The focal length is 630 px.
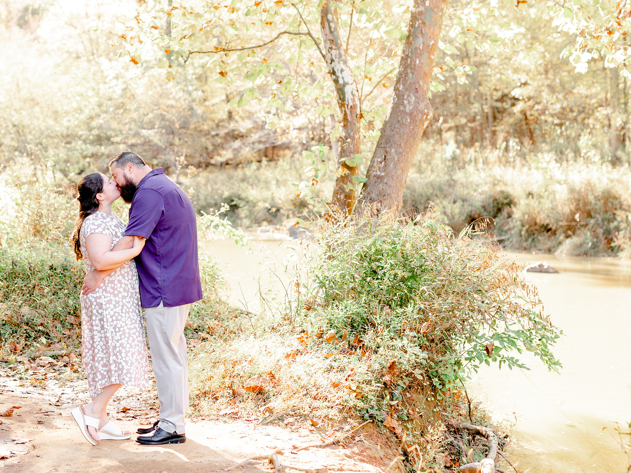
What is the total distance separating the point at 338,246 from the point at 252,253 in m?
3.47

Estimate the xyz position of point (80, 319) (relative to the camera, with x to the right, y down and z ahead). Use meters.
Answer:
(-3.05, 1.08, 8.09)

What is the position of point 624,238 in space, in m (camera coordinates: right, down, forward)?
(7.77, 0.05, 16.39)

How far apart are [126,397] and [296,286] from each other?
2023 millimetres

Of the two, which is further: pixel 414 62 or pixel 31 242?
pixel 31 242

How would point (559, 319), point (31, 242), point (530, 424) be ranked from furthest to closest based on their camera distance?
point (559, 319)
point (31, 242)
point (530, 424)

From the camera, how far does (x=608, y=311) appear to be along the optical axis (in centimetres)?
1123

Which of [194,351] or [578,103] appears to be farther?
[578,103]

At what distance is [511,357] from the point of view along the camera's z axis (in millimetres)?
5793

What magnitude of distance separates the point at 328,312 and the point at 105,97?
22.6 meters

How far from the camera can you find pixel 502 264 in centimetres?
610

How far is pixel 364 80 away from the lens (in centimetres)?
846

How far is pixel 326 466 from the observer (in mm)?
4067

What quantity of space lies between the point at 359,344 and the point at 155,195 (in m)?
2.44

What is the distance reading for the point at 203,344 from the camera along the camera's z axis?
7.24 meters

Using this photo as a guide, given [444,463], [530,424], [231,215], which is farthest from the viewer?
[231,215]

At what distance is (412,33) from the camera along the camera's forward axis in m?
7.21

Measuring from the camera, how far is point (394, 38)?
7.49m

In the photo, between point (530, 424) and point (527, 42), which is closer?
point (530, 424)

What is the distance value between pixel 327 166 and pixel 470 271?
251cm

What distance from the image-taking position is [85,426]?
13.9ft

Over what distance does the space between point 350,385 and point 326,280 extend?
1.40m

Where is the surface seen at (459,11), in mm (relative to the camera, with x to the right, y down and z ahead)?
(1985, -3105, 8790)
